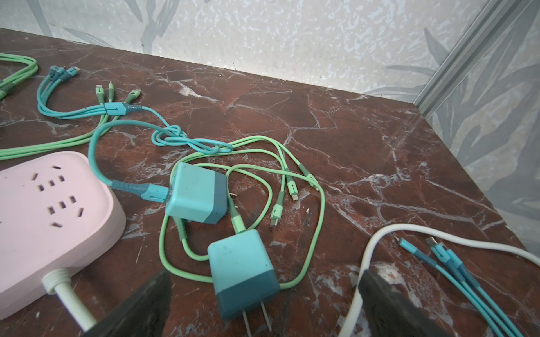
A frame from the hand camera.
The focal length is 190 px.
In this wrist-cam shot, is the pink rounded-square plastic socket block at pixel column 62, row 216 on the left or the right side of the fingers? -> Hmm, left.
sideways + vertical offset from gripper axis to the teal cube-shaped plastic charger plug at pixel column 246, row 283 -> To center the teal cube-shaped plastic charger plug at pixel column 246, row 283 on the tool axis, the gripper moves 10 mm left and 31 mm down.
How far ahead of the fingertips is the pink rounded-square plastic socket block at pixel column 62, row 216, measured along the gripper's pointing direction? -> 46 mm ahead.
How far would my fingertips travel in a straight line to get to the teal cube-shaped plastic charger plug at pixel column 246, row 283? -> The teal cube-shaped plastic charger plug at pixel column 246, row 283 is 37 mm away.
